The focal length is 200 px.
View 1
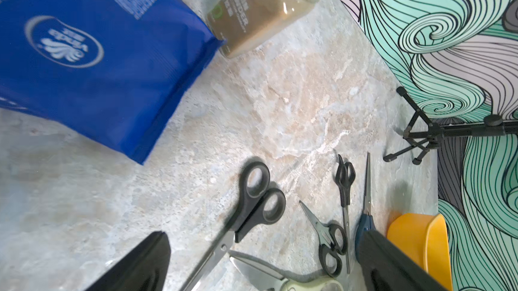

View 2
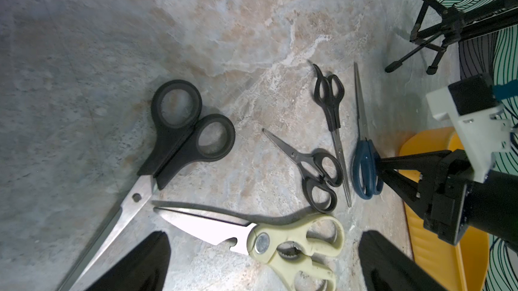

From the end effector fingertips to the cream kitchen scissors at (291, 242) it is 114 millimeters.
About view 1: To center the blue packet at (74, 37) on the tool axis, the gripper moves 98 millimeters left and 80 millimeters up.
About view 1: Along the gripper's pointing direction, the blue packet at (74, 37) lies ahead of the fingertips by 50 millimeters.
